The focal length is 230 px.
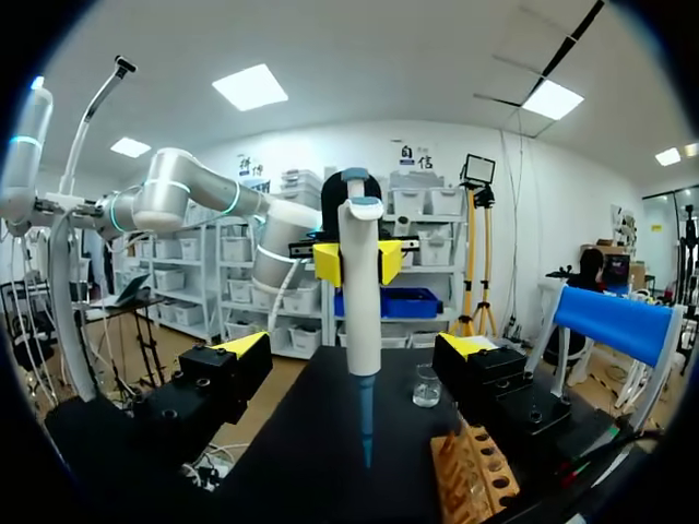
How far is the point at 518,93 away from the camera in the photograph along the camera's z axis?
1.401 m

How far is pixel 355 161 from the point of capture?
2.400m

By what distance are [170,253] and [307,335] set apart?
207.9cm

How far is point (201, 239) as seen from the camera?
2.029 metres

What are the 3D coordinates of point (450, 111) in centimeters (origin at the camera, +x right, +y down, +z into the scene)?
(107.7, -160.0, 205.4)

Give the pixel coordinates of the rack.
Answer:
(475, 463)

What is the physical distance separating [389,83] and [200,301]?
2.979 metres

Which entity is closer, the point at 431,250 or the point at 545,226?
the point at 431,250

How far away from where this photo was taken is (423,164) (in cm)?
231.4

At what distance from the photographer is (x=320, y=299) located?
2.040 meters

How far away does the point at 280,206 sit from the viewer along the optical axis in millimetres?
383

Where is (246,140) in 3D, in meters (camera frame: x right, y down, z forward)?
(-1.454, -1.546, 2.589)

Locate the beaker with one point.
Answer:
(426, 383)

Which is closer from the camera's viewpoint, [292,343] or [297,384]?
[297,384]

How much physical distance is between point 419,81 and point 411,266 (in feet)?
5.613

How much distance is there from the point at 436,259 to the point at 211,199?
5.501 ft

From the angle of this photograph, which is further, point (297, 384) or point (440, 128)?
point (440, 128)

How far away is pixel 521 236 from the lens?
7.147 feet

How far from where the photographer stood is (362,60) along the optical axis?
1.399 metres

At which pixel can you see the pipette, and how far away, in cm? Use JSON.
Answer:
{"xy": [358, 296], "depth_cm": 14.1}
